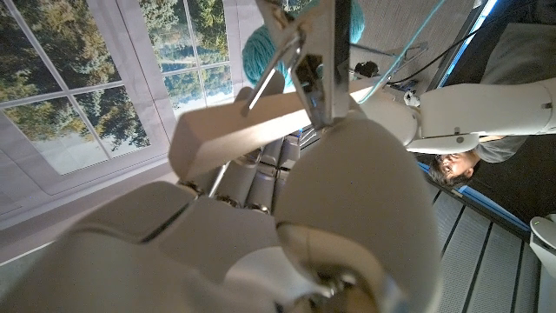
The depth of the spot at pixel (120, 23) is 47.7 cm.
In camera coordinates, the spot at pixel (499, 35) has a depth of 122.3 cm.
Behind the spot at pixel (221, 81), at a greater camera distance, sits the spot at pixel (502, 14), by 46.2 cm.
